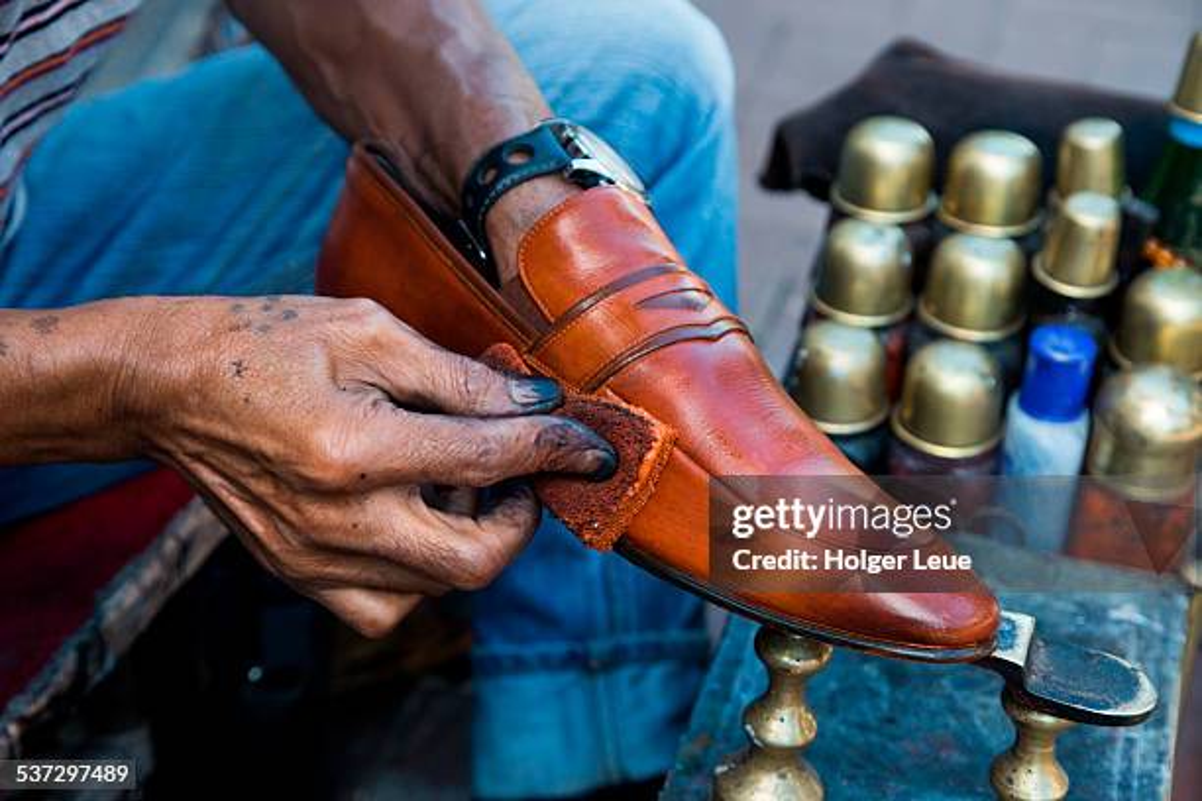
Operator: Need to know how long the brown leather shoe is before moving on. A rough figure will do.
Robot: 28 centimeters.
Operator: From the camera, how far is the wristwatch? A rough figure will do.
Robot: 87 centimeters.
Operator: The brown leather shoe width? A rough figure will do.
Robot: 10 centimeters.
Operator: Which lies at a shorter distance from the camera: the polishing cloth or the plastic bottle?
Robot: The polishing cloth.
Operator: What's the span of the plastic bottle along its longest direction? A rough figure will do.
Robot: 10 centimeters.
Operator: Check whether the width of the polishing cloth is under 7 centimeters.
Robot: Yes.
Operator: 8 centimeters: is the plastic bottle wider than that?
Robot: No.
